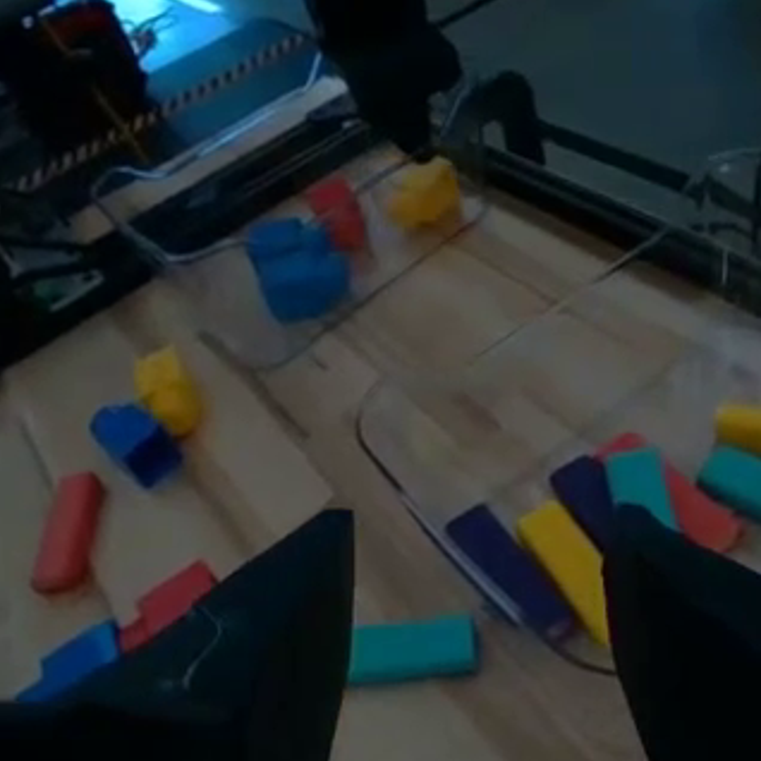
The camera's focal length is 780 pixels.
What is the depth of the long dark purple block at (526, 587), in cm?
37.7
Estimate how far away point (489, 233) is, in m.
0.568
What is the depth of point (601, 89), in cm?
241.8
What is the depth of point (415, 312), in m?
0.530
